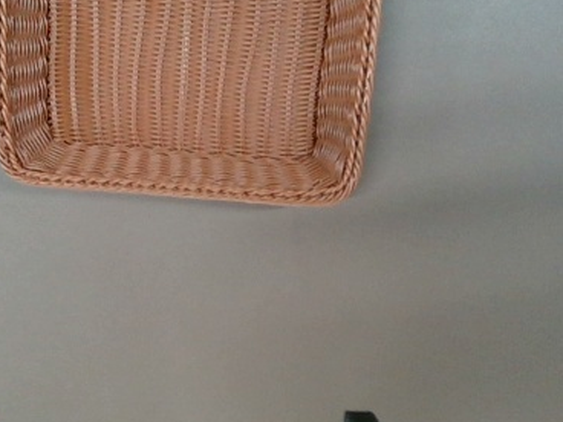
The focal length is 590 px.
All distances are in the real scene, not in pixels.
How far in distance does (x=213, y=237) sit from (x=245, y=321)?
0.339ft

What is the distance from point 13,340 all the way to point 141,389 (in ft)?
0.511

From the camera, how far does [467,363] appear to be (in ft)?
2.297

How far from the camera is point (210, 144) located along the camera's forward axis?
23.90 inches

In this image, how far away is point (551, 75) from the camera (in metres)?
0.640

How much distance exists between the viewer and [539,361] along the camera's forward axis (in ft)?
2.328

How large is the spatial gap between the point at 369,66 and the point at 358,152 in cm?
7.8

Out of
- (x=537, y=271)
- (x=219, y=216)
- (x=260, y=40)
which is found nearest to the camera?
(x=260, y=40)

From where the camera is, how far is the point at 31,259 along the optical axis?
2.017ft

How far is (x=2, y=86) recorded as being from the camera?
516 mm

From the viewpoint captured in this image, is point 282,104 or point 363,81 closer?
point 363,81

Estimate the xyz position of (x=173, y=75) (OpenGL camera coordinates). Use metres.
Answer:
(-0.109, 0.136, -0.588)

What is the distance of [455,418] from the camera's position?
2.342 ft

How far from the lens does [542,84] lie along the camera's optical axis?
0.641m

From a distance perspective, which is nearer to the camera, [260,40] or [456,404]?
[260,40]

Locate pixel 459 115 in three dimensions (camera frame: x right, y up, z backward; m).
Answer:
(0.180, 0.098, -0.637)

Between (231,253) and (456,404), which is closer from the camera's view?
(231,253)

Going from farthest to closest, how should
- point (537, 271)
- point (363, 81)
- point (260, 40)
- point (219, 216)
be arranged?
point (537, 271)
point (219, 216)
point (260, 40)
point (363, 81)

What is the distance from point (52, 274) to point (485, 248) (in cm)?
47.2

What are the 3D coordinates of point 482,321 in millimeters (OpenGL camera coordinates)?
(222, -124, -691)

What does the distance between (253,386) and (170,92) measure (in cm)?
34.1

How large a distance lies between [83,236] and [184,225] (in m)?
0.109

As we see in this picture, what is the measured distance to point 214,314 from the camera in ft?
2.142
